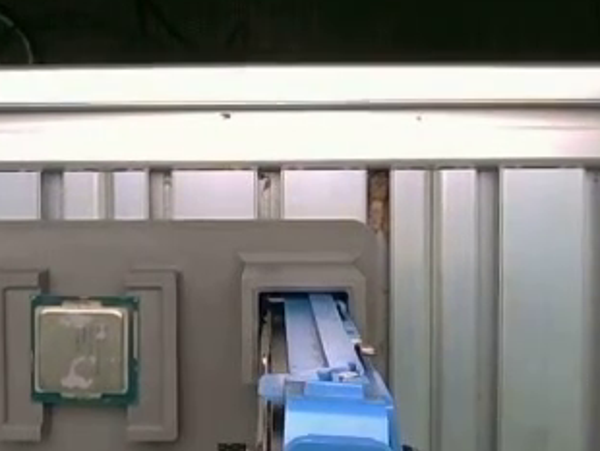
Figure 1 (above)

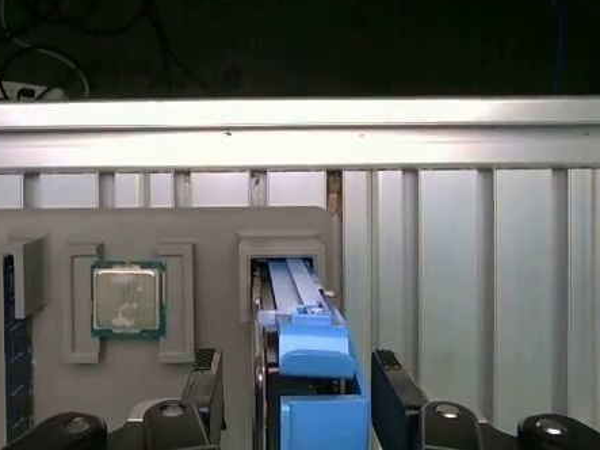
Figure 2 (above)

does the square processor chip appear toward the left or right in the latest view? left
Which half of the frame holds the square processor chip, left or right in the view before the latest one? left
